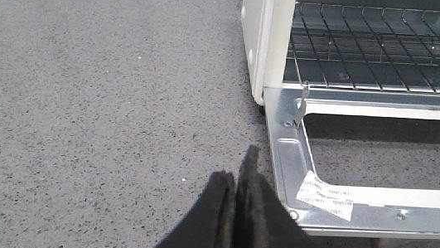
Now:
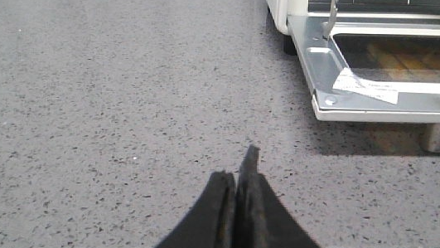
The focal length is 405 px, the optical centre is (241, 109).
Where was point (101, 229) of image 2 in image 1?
out of view
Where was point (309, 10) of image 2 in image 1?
[284, 81]
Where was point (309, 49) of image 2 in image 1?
[279, 139]
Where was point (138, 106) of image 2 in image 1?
[120, 190]
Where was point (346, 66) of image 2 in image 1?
[311, 167]
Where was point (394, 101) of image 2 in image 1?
[349, 218]
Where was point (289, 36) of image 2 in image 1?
[264, 108]
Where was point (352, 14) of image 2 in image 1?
[324, 86]
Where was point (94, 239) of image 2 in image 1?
out of view
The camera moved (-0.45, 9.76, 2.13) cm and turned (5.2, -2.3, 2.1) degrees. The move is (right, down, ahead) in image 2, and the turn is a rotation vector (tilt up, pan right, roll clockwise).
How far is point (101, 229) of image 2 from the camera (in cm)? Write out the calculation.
In image 1: out of view, so can't triangulate
Depth by eye ≈ 19.3 cm
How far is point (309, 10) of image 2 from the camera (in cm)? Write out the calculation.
In image 1: (284, 81)
Lens distortion: small
With the camera's turn undone = (284, 81) rotated by (-5.2, 2.3, -2.1) degrees = (300, 116)
Disparity in y = 116 - 10 = 106 px
Pixels from centre = 116 - 109 = 7 px
Depth = (focal length × move down - pixels from centre × move ahead) / disparity = (405 × 9.76 - 7 × 2.13) / 106 = (3952.8 - 14.91) / 106 = 3937.89 / 106 = 37.1 cm
